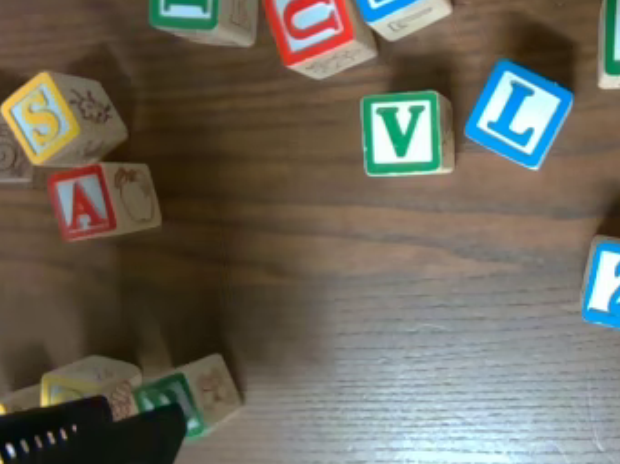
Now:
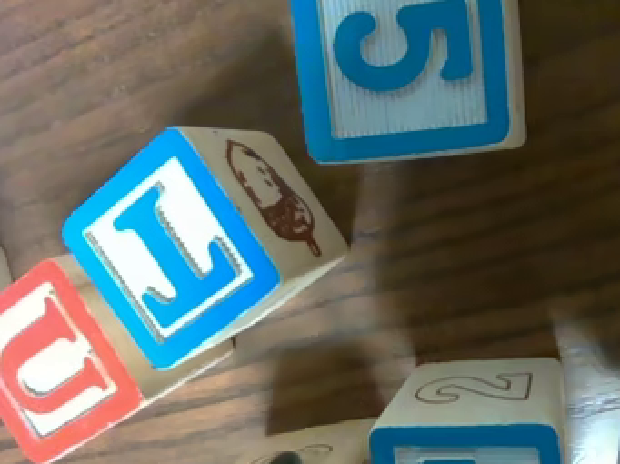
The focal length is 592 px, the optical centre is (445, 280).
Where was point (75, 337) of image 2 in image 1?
[329, 2]
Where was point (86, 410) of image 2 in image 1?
[322, 40]
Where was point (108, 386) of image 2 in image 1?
[338, 29]
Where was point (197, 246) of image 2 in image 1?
out of view
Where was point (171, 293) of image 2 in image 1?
out of view
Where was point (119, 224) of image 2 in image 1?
out of view
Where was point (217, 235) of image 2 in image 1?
out of view
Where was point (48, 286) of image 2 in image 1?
out of view
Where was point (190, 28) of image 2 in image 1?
out of view
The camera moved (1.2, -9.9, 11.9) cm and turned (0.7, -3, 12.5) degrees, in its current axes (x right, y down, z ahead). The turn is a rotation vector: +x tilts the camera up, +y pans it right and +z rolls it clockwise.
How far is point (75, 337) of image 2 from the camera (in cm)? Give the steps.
In image 1: (329, 2)
Lens distortion: small
Without the rotation = (329, 2) rotated by (-0.7, 3, -12.5) degrees = (306, 42)
Disparity in y = 42 − 337 = -295 px
Pixels from centre = 42 − 280 = -238 px
Depth = (focal length × move down − pixels from centre × move ahead) ÷ disparity = (592 × (-9.9) − (-238) × 11.9) ÷ (-295) = (-5860.8 − (-2832.2)) ÷ (-295) = -3028.6 ÷ (-295) = 10.3 cm
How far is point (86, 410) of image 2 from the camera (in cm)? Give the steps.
In image 1: (322, 40)
Lens distortion: small
Without the rotation = (322, 40) rotated by (-0.7, 3, -12.5) degrees = (307, 79)
Disparity in y = 79 − 410 = -331 px
Pixels from centre = 79 − 280 = -201 px
Depth = (focal length × move down − pixels from centre × move ahead) ÷ disparity = (592 × (-9.9) − (-201) × 11.9) ÷ (-331) = (-5860.8 − (-2391.9)) ÷ (-331) = -3468.9 ÷ (-331) = 10.5 cm
